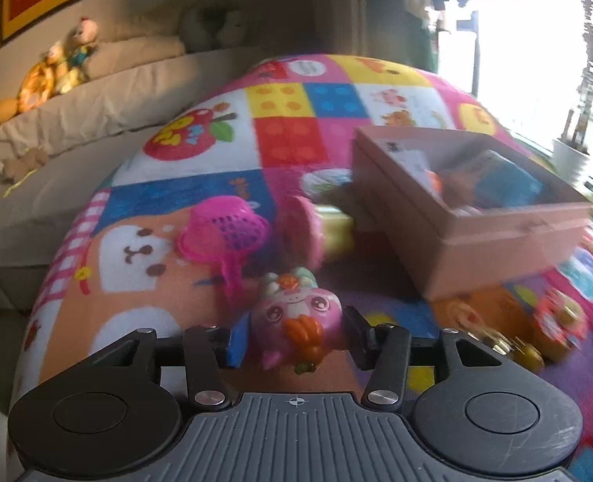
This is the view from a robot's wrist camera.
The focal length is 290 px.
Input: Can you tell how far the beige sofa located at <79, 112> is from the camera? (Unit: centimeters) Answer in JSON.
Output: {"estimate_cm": 91.7}
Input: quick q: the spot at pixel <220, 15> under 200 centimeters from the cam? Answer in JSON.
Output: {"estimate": true}
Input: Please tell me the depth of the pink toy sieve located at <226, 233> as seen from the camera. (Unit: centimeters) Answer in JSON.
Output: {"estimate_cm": 23.1}
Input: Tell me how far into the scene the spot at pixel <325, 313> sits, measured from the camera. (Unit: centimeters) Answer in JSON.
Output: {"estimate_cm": 12.2}
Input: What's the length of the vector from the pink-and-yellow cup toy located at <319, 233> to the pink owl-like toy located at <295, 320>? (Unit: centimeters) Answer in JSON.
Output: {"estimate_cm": 8.0}
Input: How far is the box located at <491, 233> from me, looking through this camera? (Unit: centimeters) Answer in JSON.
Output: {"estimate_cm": 16.0}
